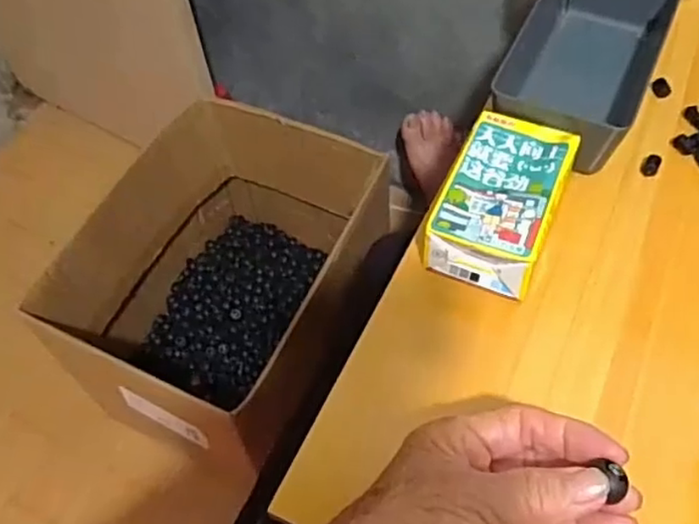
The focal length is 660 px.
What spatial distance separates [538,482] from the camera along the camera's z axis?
0.875ft

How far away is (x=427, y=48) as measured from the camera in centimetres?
84.5

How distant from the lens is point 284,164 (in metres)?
0.888

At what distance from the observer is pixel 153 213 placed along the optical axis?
855mm

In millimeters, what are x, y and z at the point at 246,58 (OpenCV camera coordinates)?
(-167, -331, 1074)

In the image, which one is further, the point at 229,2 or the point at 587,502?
the point at 229,2

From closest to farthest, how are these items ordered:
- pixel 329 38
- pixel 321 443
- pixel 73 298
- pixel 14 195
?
pixel 321 443
pixel 73 298
pixel 329 38
pixel 14 195

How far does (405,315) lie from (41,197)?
3.512 ft

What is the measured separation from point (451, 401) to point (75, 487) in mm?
645

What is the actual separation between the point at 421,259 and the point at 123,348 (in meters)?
0.464

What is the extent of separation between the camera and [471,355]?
378 mm

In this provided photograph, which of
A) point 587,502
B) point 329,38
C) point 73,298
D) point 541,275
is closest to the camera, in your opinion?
point 587,502

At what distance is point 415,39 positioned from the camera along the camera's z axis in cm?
85.0

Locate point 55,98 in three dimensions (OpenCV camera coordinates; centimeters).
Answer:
(-59.0, -32.8, 132.8)

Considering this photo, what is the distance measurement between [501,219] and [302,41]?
70.5cm

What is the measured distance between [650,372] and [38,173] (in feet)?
3.949

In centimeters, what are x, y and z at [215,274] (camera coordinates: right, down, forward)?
(-19.7, 1.8, 97.7)

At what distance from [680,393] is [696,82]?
25.3cm

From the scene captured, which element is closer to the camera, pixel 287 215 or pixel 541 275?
pixel 541 275

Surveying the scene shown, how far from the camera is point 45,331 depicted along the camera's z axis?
2.221 ft

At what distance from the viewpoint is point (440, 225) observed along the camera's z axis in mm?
377

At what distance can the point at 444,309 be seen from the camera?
39.4 cm
